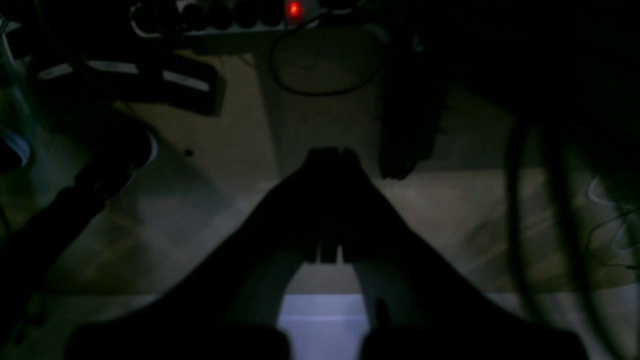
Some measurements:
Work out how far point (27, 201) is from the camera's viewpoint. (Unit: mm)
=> 881 millimetres
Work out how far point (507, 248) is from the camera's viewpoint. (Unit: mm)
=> 947 millimetres
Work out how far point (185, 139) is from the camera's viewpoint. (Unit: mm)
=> 710 millimetres
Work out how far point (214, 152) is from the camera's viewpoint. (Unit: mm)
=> 730 millimetres
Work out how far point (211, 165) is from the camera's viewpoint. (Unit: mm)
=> 755 millimetres
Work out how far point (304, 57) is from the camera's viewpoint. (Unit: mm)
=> 576 millimetres
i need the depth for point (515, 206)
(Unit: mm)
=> 833 millimetres
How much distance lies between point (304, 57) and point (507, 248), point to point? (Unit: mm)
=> 922 millimetres
